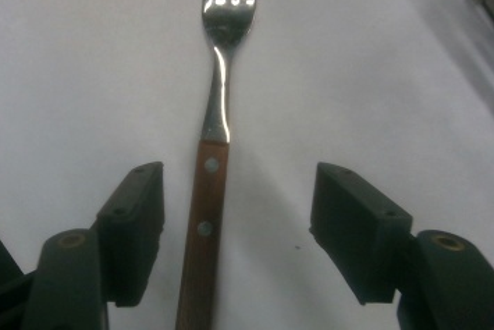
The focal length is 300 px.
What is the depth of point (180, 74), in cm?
13.9
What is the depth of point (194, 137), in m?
0.139
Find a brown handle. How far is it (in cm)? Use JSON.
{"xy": [199, 263], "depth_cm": 13.0}
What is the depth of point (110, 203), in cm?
7.6
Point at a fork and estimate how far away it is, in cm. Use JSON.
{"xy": [228, 10], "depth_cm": 13.8}
